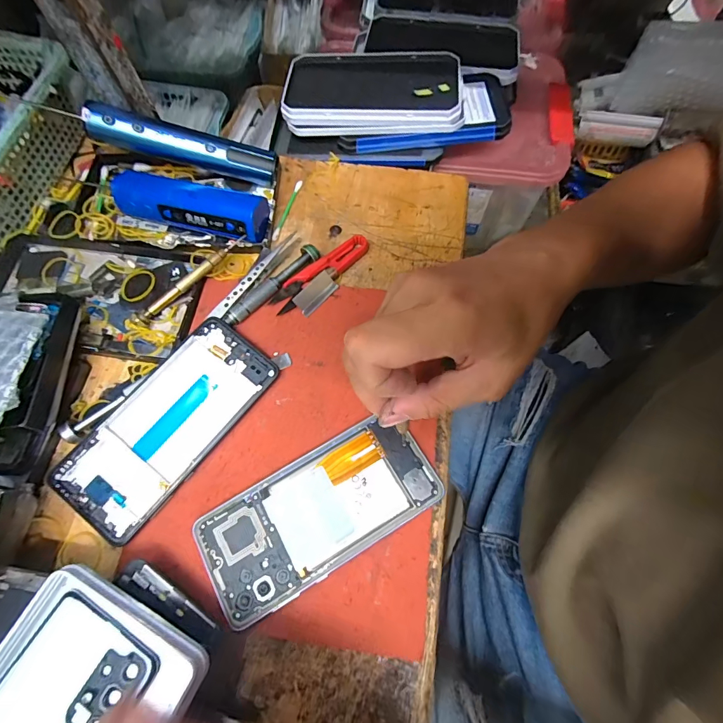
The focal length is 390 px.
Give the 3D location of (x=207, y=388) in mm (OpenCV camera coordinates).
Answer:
(-115, 20, 292)

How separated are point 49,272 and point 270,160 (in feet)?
0.70

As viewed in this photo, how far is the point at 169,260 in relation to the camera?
0.34 meters

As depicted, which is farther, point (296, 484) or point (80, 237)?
point (80, 237)

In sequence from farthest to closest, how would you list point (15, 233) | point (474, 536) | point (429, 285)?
1. point (474, 536)
2. point (15, 233)
3. point (429, 285)

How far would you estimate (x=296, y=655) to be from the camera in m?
0.24

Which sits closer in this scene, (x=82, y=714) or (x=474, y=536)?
(x=82, y=714)

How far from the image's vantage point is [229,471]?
0.915ft

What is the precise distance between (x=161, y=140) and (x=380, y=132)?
0.20 metres

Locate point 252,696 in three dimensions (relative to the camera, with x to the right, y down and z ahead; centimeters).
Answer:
(-6.6, 20.1, 23.5)

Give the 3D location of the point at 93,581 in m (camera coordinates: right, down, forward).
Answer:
(-0.148, 0.121, 0.216)

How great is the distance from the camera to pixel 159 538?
0.26m

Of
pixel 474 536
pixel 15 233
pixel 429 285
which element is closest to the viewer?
pixel 429 285

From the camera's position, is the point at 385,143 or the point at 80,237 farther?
the point at 385,143

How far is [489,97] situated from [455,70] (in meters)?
0.04

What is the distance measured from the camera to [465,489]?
0.48 metres

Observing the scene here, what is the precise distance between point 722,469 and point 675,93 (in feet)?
1.53

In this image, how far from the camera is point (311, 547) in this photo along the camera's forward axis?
0.25 m

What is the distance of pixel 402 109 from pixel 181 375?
313 mm

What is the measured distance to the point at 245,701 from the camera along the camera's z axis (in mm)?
233

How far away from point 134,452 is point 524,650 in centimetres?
38.8

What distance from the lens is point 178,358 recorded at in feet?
0.97

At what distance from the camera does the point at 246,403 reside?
0.29m
